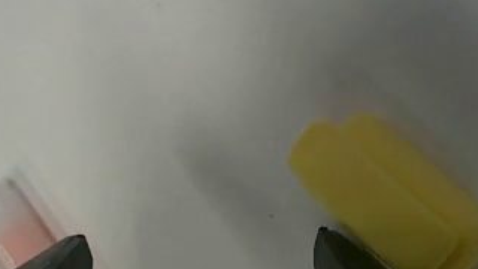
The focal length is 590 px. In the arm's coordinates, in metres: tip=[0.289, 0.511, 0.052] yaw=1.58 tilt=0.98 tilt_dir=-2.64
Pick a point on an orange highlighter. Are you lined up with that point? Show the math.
Orange highlighter: pixel (12, 230)
Going straight down, the gripper lands at: (241, 234)
Error right in the image ≈ -0.100 m
Error up in the image ≈ -0.006 m
Image right, in the arm's axes = (cos(yaw), sin(yaw)) = (cos(1.58), sin(1.58)) = (-0.009, 1.000)
Image up, in the arm's axes = (-sin(yaw), cos(yaw)) = (-1.000, -0.009)
Move = error right × image right + error up × image up = -0.100 × (-0.009, 1.000) + (-0.006) × (-1.000, -0.009) = (0.007, -0.100) m
New position = tip + move = (0.289, 0.511) + (0.007, -0.100) = (0.296, 0.411) m
Distance to move = √(0.007² + (-0.100)²) = 0.100 m
Lined up (within 0.02 m)? 0.100 ≥ 0.02, so no
